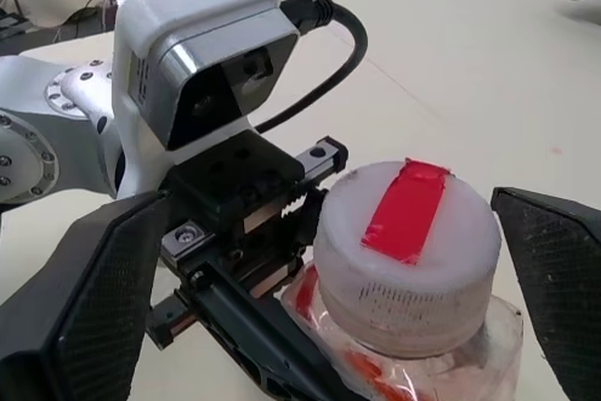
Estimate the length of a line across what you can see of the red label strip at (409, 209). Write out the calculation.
Physical size ~ 1.1 cm
Edge pixels: (382, 199), (433, 219)
Size in the image = sqrt((433 - 382)**2 + (219 - 199)**2) = 55 px
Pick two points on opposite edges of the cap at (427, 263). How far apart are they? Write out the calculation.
Physical size ~ 3.6 cm
Edge pixels: (316, 239), (491, 278)
Size in the image = sqrt((491 - 316)**2 + (278 - 239)**2) = 179 px
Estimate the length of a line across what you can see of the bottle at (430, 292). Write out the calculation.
Physical size ~ 5.1 cm
Edge pixels: (347, 383), (495, 223)
Size in the image = sqrt((495 - 347)**2 + (383 - 223)**2) = 218 px
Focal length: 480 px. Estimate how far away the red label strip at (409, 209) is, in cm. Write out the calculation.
Depth = focal length * physical size / size in the image = 480 * 1.1 / 55 = 9.6 cm
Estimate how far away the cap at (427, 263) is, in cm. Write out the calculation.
Depth = focal length * physical size / size in the image = 480 * 3.6 / 179 = 9.7 cm
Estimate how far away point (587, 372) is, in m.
0.07
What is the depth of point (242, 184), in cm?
16.4
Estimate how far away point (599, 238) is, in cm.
7.2
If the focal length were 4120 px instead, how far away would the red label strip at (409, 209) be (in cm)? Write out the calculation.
Depth = focal length * physical size / size in the image = 4120 * 1.1 / 55 = 82.4 cm
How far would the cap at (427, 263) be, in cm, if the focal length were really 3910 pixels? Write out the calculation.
Depth = focal length * physical size / size in the image = 3910 * 3.6 / 179 = 78.6 cm
